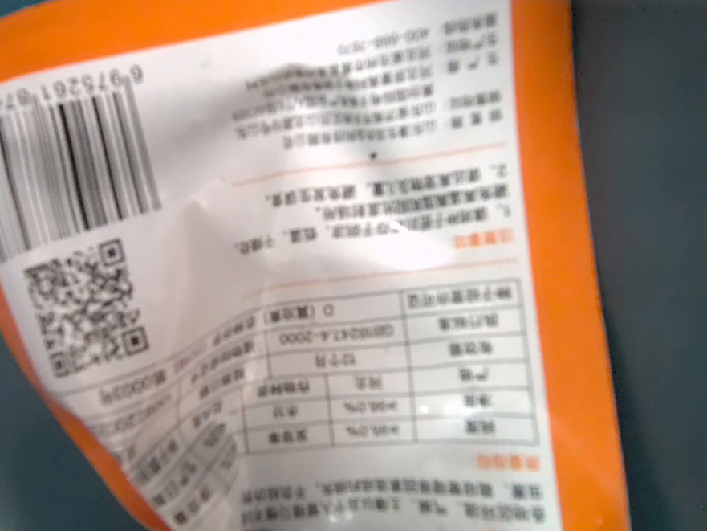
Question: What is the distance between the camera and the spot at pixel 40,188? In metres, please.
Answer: 0.083

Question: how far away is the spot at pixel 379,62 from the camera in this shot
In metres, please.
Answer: 0.096

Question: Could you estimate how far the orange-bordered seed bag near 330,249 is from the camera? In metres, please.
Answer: 0.102

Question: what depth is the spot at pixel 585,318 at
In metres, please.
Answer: 0.115

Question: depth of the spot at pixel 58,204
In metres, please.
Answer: 0.085

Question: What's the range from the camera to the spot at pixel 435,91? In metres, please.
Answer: 0.099

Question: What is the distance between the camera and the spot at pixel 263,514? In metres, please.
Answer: 0.104

